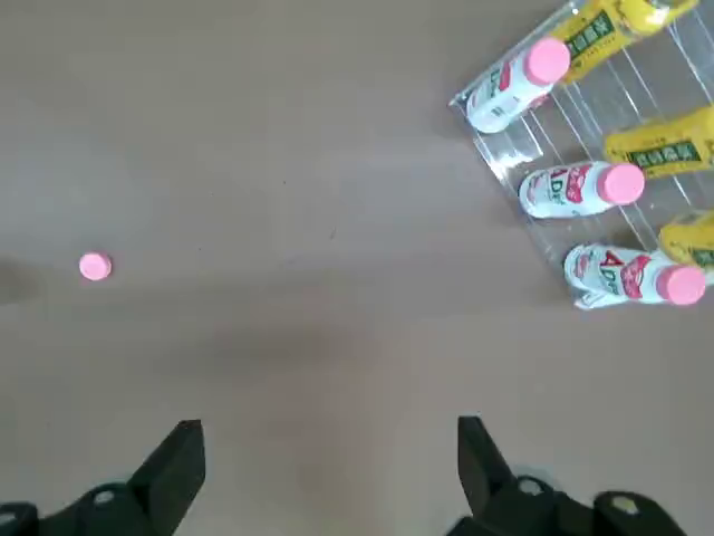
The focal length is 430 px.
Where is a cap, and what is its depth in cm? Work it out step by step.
Location: (94, 266)
Edges: (78, 266), (112, 266)
Apparent size = 112 - 78 = 34 px
Actual size ≈ 4.9 cm
Depth = focal length · actual size / apparent size = 430 · 4.9 / 34 = 62.0 cm
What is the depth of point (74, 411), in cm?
65.0
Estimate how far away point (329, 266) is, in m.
0.62
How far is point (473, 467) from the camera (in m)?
0.12
